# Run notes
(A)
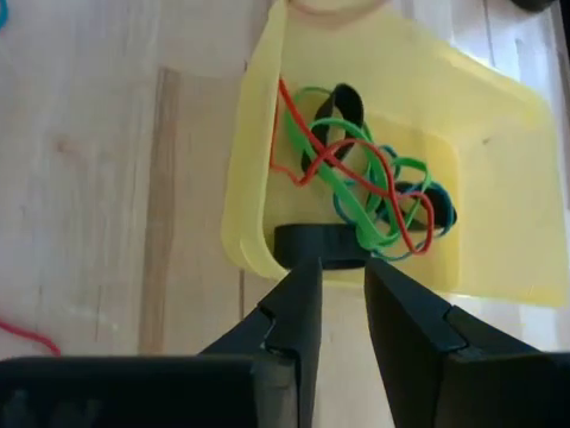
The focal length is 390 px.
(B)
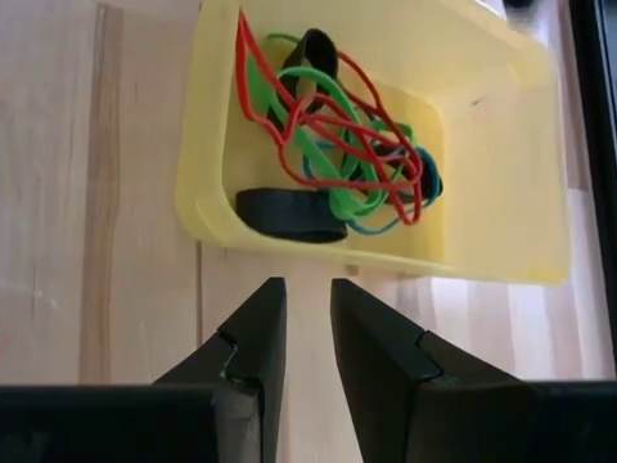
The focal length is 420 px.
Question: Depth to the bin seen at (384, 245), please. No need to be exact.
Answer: Around 231 mm.

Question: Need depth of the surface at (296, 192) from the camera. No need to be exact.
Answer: Around 183 mm.

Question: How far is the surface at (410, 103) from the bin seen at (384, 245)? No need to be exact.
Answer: Around 92 mm.

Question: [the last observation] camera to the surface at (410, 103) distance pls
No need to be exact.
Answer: Around 259 mm.

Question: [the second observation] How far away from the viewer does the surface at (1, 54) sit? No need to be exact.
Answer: Around 140 mm.

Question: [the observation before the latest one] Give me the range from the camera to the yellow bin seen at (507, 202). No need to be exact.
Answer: Around 235 mm.

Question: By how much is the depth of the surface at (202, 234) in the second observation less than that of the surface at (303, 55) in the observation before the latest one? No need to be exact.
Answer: 42 mm.

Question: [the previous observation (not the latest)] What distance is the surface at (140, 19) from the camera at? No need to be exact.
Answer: Around 189 mm.

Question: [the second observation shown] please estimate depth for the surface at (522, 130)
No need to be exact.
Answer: Around 234 mm.

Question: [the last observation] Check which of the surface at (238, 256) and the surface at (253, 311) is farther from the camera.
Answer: The surface at (238, 256).

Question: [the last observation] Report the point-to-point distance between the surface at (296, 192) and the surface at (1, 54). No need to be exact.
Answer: Around 121 mm.

